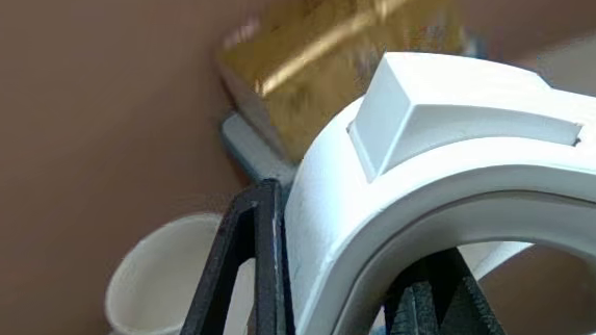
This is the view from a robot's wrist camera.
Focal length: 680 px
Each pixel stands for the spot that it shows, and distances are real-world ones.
The distance from the spot at pixel (115, 23) to the spot at pixel (173, 5) is 0.042m.
The distance from the camera to the spot at pixel (173, 5) is 0.487m.
From the camera, the spot at pixel (541, 53) is more distant than the spot at pixel (264, 31) by 0.174m.
The actual distance between the spot at pixel (541, 53) and the spot at pixel (193, 153) is close to 0.352m.
The distance between the lens and the spot at pixel (115, 23) is 0.473m.
